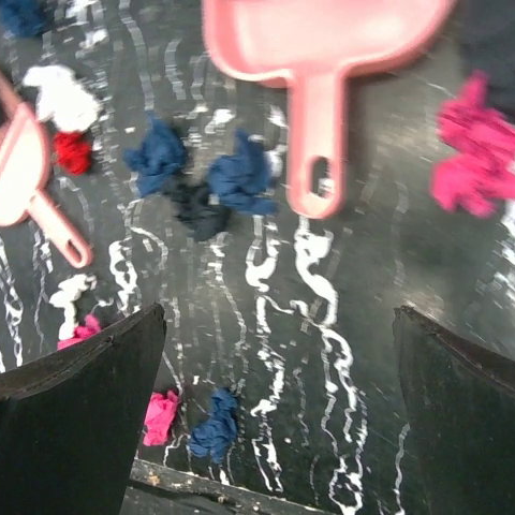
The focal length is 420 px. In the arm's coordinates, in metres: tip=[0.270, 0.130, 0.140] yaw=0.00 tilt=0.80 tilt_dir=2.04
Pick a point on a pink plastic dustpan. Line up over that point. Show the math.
Pink plastic dustpan: at (2, 165)
Spot straight below the gripper: (364, 262)
Gap right in the picture: about -0.329 m
Gap up in the picture: about 0.066 m
Picture right, in the arm's axes = (cos(yaw), sin(yaw)) = (cos(0.00), sin(0.00)) = (1.000, 0.000)
Picture up, in the arm's axes = (-sin(yaw), cos(yaw)) = (0.000, 1.000)
Move = gap right * picture right + gap up * picture up = -0.329 * (1.000, 0.000) + 0.066 * (0.000, 1.000) = (-0.329, 0.066) m
New position = tip + move = (0.270, 0.130) + (-0.329, 0.066) = (-0.059, 0.196) m
Distance to move = sqrt((-0.329)^2 + 0.066^2) = 0.336 m
Lined up already (within 0.02 m)? 0.336 >= 0.02, so no
